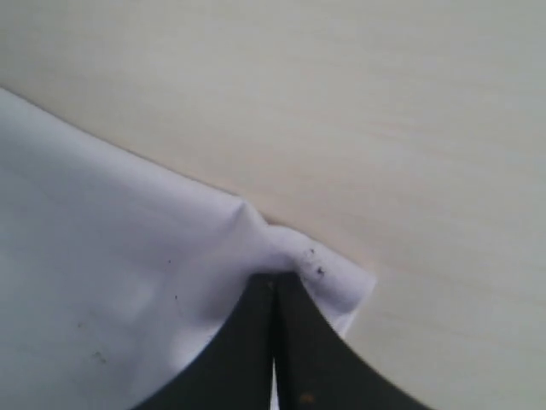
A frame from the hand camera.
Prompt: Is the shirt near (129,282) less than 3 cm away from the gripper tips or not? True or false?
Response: false

